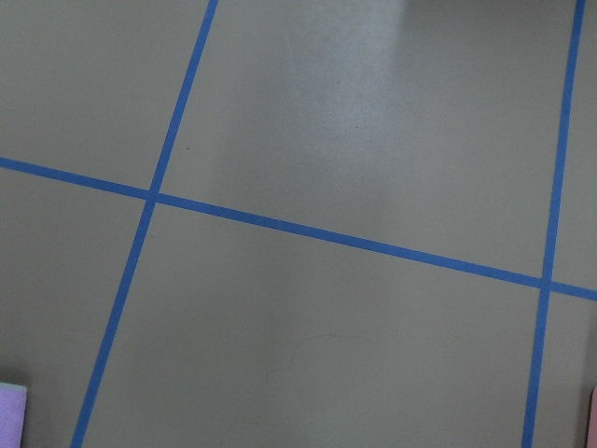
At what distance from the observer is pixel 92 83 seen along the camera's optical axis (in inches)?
17.71

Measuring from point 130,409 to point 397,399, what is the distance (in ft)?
0.805

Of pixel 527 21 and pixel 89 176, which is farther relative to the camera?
pixel 527 21

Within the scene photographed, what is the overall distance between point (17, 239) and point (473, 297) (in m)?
0.447

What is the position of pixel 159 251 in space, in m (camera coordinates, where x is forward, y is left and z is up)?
(0.420, 0.136, -0.028)

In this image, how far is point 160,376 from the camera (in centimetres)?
39.8

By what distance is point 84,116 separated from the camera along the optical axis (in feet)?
1.455

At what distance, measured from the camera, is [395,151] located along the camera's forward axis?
444 millimetres

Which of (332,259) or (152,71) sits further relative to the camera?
(152,71)

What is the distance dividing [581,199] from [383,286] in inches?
8.80

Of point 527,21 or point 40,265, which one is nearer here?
point 40,265

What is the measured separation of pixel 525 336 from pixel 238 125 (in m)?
0.350

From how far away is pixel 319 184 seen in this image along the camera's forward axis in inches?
17.15

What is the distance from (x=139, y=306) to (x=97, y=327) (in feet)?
0.139

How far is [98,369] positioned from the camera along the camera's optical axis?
1.306 ft

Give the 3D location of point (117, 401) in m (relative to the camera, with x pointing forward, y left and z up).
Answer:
(0.393, 0.167, -0.164)

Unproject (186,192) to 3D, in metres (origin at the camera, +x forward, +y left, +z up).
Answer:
(0.431, 0.113, 0.030)

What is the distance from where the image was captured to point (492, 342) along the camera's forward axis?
0.411 metres

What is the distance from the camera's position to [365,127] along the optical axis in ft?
1.468

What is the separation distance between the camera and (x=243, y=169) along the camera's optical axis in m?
0.437

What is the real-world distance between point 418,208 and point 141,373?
0.309 meters
